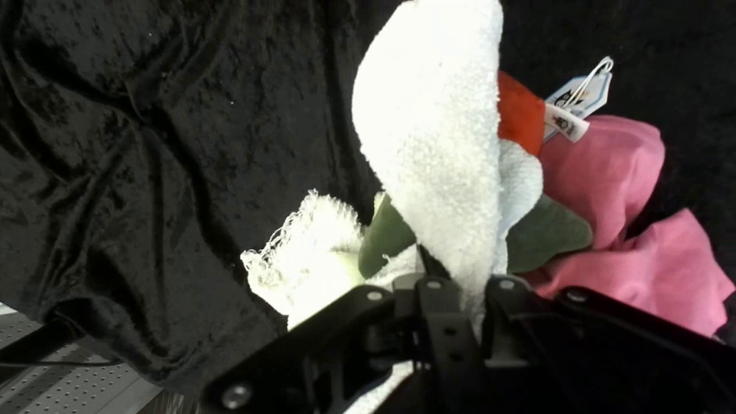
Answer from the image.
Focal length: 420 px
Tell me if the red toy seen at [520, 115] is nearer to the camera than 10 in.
yes

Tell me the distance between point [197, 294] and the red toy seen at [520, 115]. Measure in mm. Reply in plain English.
The vector from point [197, 294] to the red toy seen at [520, 115] has a length of 334 mm.

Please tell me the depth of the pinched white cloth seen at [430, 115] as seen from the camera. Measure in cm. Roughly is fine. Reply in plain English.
The z-distance from the camera to the pinched white cloth seen at [430, 115] is 15 cm.

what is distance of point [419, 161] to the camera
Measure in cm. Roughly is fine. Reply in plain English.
The range from the camera to point [419, 161] is 16 cm.

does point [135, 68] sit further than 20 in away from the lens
no

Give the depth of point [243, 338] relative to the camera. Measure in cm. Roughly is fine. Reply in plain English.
From where the picture was taken, point [243, 338] is about 40 cm away.

